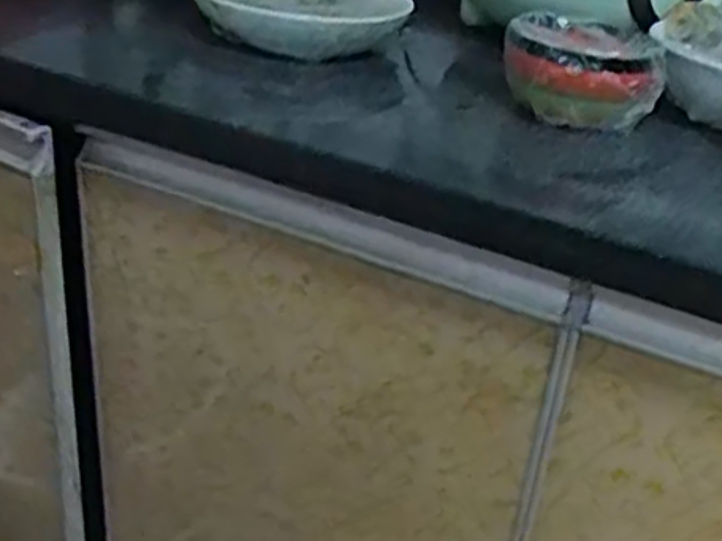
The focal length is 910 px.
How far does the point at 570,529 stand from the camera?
2.087 ft

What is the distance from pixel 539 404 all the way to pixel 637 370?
0.073m

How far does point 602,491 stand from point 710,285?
18.9 cm

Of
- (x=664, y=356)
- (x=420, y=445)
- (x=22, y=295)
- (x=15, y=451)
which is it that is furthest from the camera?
(x=15, y=451)

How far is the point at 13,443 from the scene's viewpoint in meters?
0.994

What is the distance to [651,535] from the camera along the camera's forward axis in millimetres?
605

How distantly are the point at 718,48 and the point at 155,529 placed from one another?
0.661 m

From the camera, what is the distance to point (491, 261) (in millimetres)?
584

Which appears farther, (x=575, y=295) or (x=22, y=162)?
(x=22, y=162)

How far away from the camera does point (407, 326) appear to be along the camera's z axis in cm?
63.5

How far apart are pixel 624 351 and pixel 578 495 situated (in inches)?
4.87

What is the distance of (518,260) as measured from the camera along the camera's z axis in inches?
22.48

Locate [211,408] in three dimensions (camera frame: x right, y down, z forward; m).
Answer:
(-0.127, 0.118, 0.779)

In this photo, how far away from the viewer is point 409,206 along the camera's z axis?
1.951 feet

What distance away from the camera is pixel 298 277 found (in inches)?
26.35

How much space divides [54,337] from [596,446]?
1.498ft

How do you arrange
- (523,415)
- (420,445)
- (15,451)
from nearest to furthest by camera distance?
1. (523,415)
2. (420,445)
3. (15,451)

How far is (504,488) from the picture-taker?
0.649 meters

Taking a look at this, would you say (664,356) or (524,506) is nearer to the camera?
(664,356)

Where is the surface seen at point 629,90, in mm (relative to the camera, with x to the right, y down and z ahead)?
(188, -126, 631)

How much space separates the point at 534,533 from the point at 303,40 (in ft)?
1.389

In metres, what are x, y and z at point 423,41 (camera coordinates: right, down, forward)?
(0.061, -0.220, 0.878)

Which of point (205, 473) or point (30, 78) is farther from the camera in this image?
point (205, 473)
